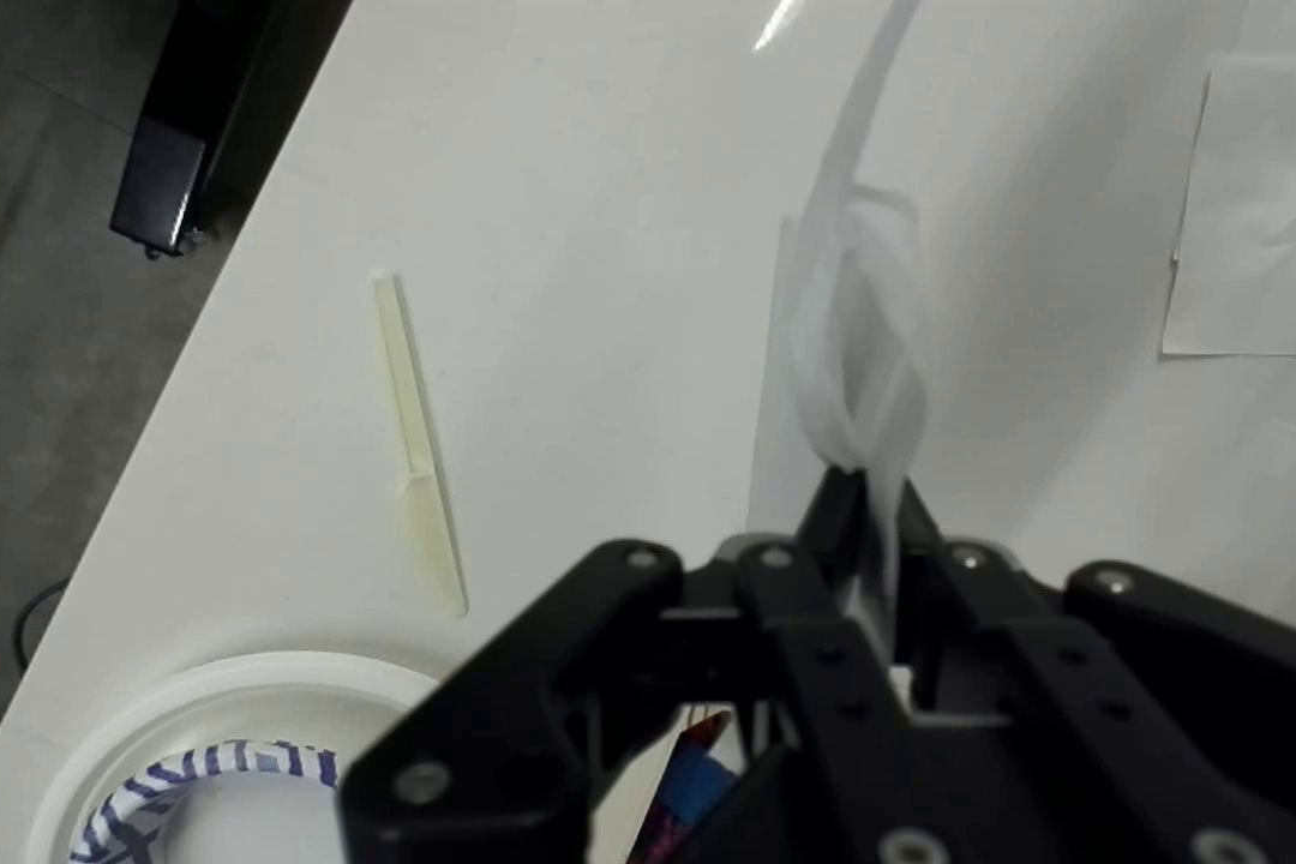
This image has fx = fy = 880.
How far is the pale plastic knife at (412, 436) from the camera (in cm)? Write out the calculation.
True size: about 14.6 cm
Edges: (382, 276), (446, 613)
Size in pixels = sqrt((446 - 382)^2 + (613 - 276)^2) = 343 px
Depth = focal length * true size / size in pixels = 880 * 14.6 / 343 = 37.5 cm
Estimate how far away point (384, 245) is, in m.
0.34
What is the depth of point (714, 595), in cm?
11.8
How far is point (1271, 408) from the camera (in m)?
0.41
